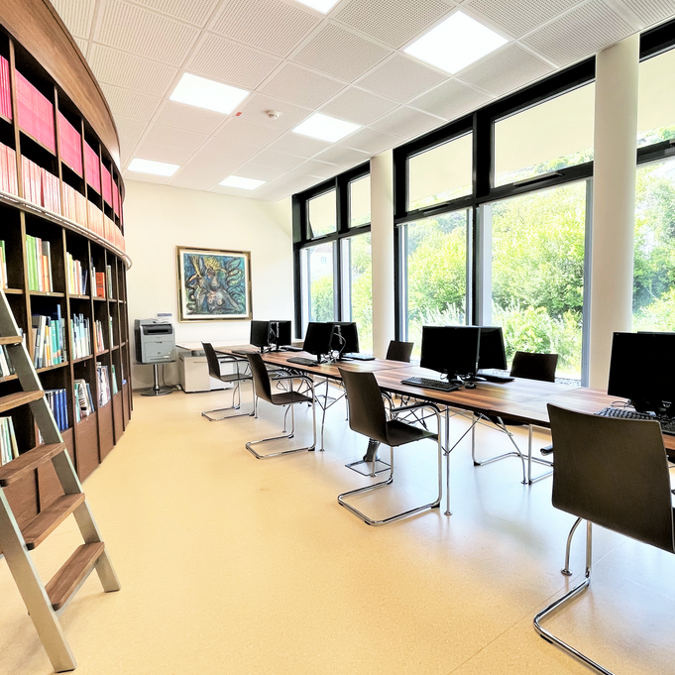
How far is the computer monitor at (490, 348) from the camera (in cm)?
319.9
